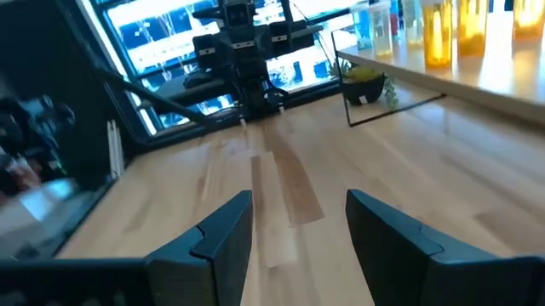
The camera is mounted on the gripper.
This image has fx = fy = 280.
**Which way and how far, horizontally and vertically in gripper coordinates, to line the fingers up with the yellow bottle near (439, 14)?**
12.8cm to the right / 8.5cm up

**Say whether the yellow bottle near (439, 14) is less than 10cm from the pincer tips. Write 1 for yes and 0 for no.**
0

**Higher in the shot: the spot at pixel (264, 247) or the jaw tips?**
the jaw tips

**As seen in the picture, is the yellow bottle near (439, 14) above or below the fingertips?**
above

